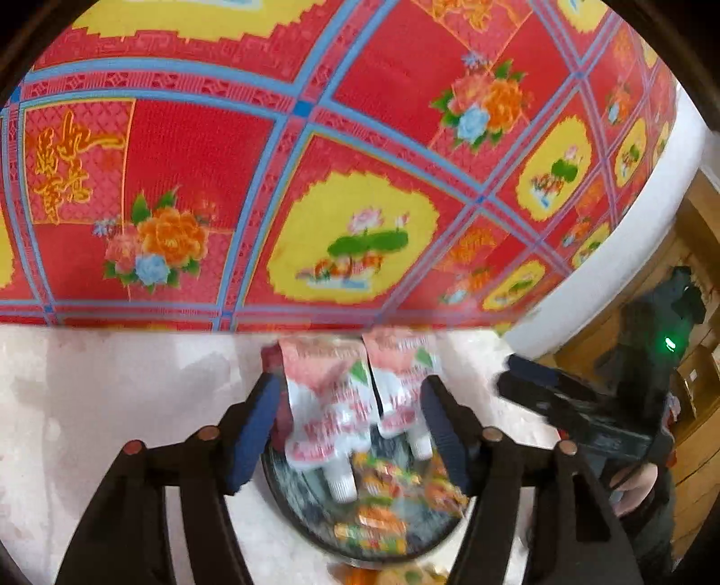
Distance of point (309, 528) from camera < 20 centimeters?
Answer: Yes.
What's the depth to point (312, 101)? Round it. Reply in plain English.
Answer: Seen from the camera, point (312, 101) lies at a depth of 9 centimeters.
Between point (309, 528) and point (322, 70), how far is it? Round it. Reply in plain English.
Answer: The distance of point (322, 70) from point (309, 528) is about 22 centimeters.
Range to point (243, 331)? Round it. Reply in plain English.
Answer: The estimated depth of point (243, 331) from the camera is 20 centimeters.
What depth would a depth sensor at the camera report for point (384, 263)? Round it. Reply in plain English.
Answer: In camera coordinates, point (384, 263) has a depth of 21 centimeters.
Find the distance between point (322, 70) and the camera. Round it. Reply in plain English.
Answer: The camera is separated from point (322, 70) by 8 centimeters.
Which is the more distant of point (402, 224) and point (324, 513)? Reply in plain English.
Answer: Of point (402, 224) and point (324, 513), the more remote from the camera is point (402, 224).
